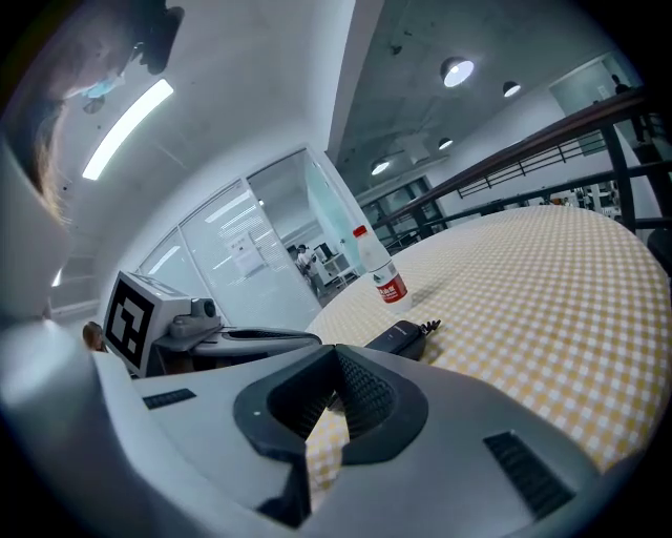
Input: Distance of the spot at (235,259) from the lens?
Output: ~1.71 metres
Input: Nearer to camera: the spot at (473,336), or the spot at (233,252)?
Output: The spot at (473,336)
Input: The spot at (240,263) vs the spot at (408,218), which is nearer the lens?
Output: The spot at (240,263)
Input: Work out whether the spot at (452,219) or the spot at (236,222) is the more distant one.
Output: The spot at (236,222)
Input: dist the spot at (408,218) to the spot at (473,336)?
Output: ~6.81 metres
Input: Using depth, how far is the spot at (240,263) from the spot at (236,222)?
Output: ~0.51 metres
